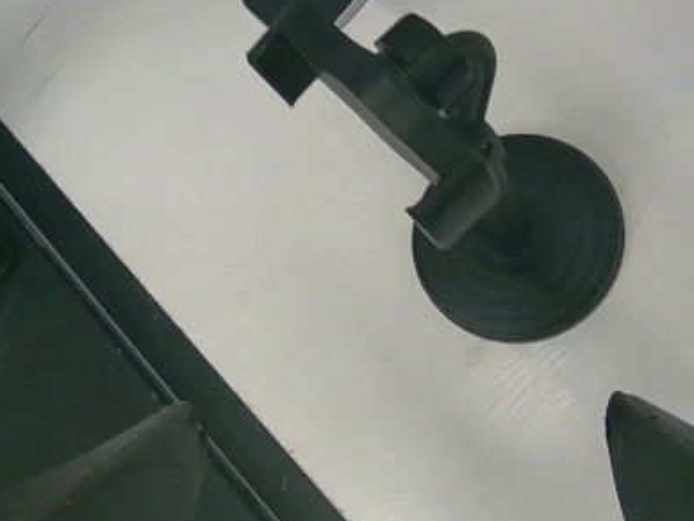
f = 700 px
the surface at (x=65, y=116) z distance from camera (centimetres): 50.4
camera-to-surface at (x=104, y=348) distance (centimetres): 44.9
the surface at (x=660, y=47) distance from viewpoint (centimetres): 36.8
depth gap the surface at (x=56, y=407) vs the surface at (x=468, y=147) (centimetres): 28.1
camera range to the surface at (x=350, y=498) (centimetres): 37.5
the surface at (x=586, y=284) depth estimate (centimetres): 34.3
